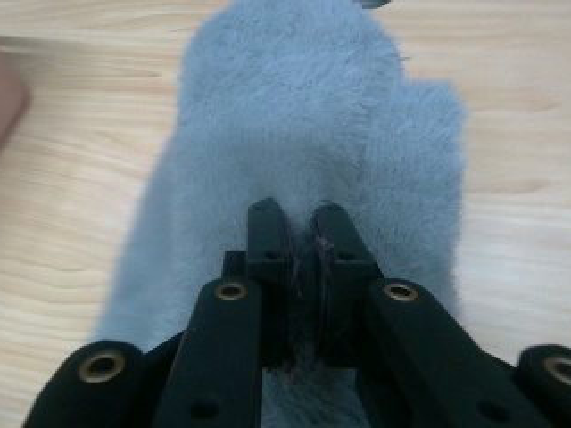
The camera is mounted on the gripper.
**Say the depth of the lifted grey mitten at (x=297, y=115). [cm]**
10.5 cm

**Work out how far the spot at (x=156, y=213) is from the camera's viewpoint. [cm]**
22.8 cm

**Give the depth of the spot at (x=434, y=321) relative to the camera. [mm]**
63 mm

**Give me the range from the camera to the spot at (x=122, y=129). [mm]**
259 mm

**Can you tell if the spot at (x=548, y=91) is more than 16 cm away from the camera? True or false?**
true

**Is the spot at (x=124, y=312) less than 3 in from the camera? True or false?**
false

